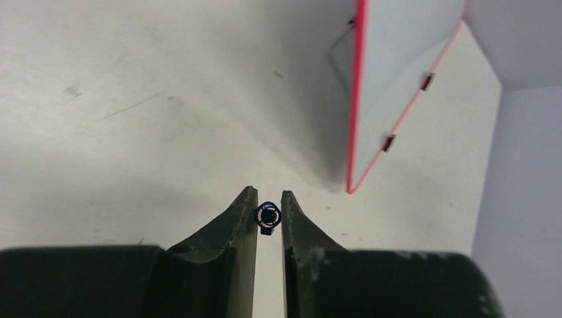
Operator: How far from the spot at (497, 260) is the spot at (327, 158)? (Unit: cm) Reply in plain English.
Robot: As the crow flies, the spot at (327, 158) to the spot at (497, 260) is 64.7 cm.
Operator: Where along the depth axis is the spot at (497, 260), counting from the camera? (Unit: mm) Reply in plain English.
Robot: In camera coordinates, the spot at (497, 260) has a depth of 720 mm.
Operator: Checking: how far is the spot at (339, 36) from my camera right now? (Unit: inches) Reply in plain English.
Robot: The estimated depth of the spot at (339, 36) from the camera is 15.1 in.
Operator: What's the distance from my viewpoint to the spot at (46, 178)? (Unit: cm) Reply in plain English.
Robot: Looking through the camera, the spot at (46, 178) is about 20.5 cm away.
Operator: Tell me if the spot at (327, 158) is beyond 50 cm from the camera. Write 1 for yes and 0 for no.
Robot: 0
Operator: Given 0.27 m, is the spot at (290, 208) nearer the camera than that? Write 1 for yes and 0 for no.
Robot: 1
